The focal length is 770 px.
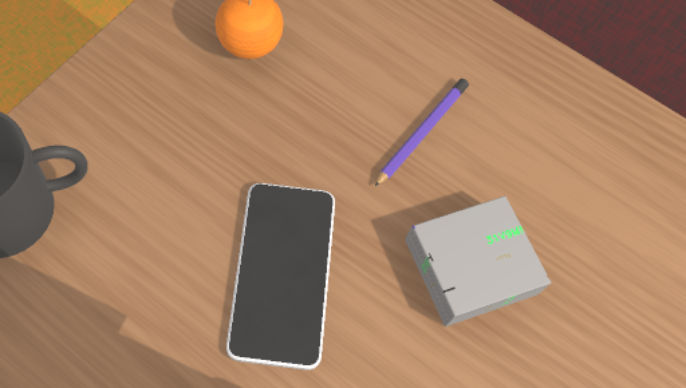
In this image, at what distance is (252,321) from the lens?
594mm

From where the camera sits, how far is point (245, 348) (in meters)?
0.58

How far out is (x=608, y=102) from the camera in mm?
734

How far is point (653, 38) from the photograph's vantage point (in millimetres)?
1106

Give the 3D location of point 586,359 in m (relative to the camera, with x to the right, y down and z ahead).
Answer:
(0.188, 0.129, 0.625)

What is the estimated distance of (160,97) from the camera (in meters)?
0.68

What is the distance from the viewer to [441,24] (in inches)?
29.55

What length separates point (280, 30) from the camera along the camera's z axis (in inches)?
26.92

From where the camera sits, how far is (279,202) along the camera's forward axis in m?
0.64

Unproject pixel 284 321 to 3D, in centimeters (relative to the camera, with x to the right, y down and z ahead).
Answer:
(-4.6, 9.9, 59.7)

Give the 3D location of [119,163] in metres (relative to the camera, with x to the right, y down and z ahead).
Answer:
(-0.191, -0.026, 0.646)

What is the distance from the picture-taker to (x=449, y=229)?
62.4 cm
